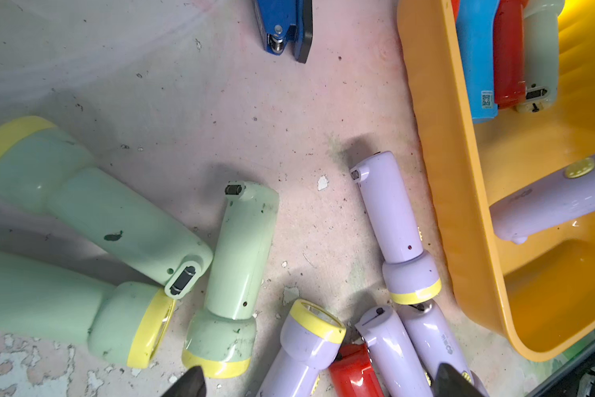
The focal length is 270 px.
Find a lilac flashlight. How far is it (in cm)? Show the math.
Pixel: (411, 275)
Opposite edges: (369, 157), (420, 302)
Size in pixels = sqrt((420 - 369)^2 + (302 - 157)^2) = 154 px
Actual size: about 11.9 cm
Depth = focal length * actual size / size in pixels = 270 * 11.9 / 154 = 20.9 cm
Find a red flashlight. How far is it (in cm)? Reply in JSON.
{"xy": [353, 376], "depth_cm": 21.1}
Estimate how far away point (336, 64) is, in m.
0.236
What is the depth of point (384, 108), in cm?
25.2
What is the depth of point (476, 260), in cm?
22.3
